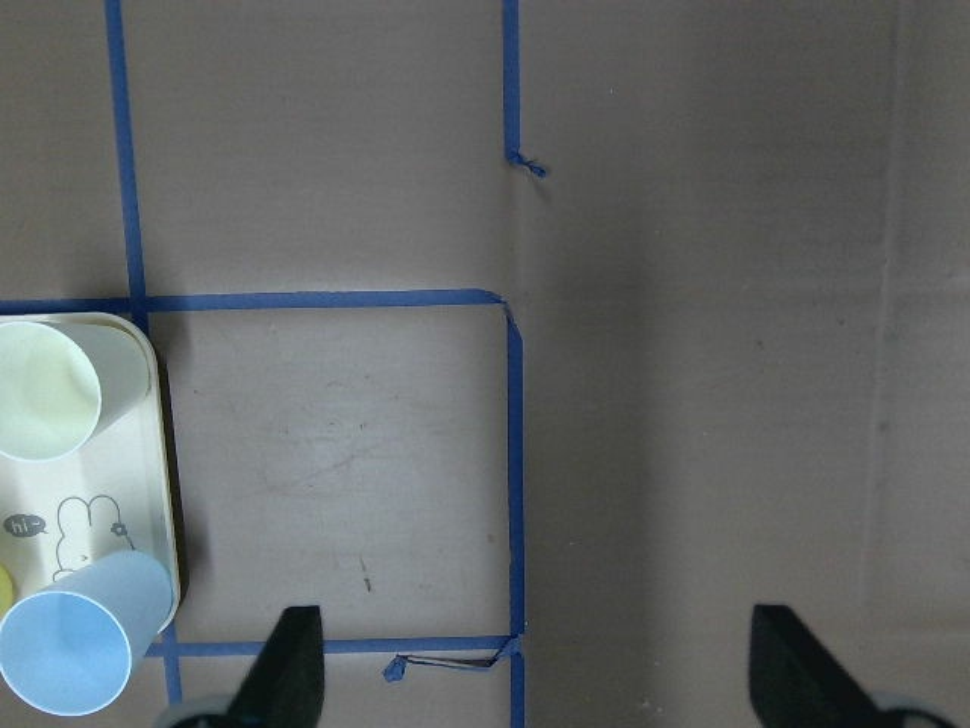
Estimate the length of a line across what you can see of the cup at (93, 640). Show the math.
Physical size ≈ 7.3 cm
Edges: (62, 580), (120, 692)
Size in the image = √((120 - 62)² + (692 - 580)²) = 126 px
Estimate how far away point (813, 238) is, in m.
0.450
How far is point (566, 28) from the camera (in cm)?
42.8
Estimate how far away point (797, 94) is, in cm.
43.6
